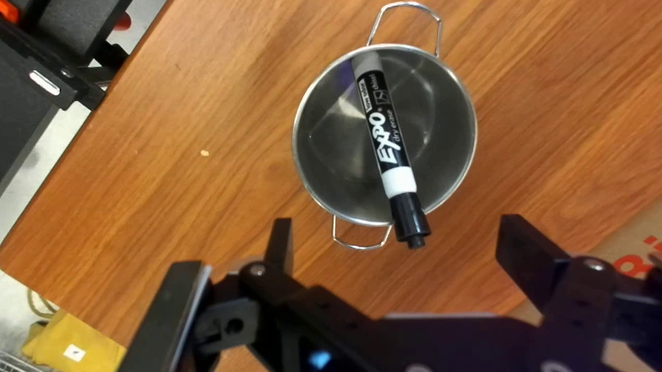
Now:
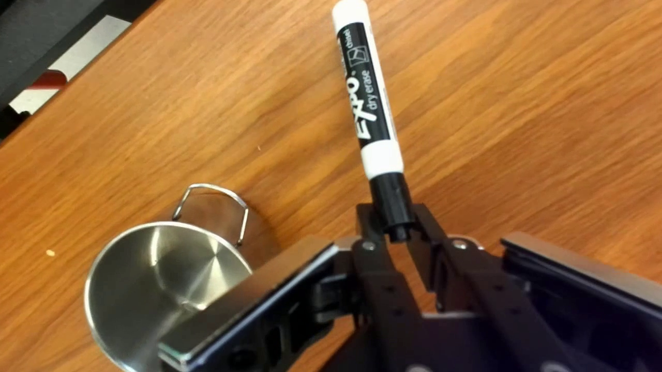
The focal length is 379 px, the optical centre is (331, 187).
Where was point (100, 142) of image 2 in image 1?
[237, 22]
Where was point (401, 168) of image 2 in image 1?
moved
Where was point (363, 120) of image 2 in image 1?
moved
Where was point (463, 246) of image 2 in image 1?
on the gripper
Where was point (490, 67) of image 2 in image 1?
out of view
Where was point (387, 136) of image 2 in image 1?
moved
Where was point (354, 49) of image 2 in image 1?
moved
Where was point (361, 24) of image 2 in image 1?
moved
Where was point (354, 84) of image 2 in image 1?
moved
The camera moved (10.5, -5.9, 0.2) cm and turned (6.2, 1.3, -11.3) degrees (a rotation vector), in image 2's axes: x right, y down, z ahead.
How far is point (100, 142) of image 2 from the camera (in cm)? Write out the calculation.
Same point in image 1: (237, 22)
Lens distortion: small
Without the rotation = (237, 22) rotated by (-6.2, -1.3, 11.3) degrees = (261, 53)
Shift in x = 261 − 100 = 161 px
Pixels from centre = 261 − 331 = -70 px
Depth = (focal length × move right − pixels from centre × move ahead) ÷ shift = (379 × 10.5 − (-70) × 0.2) ÷ 161 = (3979.5 − (-14)) ÷ 161 = 3993.5 ÷ 161 = 24.8 cm
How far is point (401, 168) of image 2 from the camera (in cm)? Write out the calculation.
Same point in image 1: it moved, so can't triangulate
Estimated depth ≈ 16.3 cm
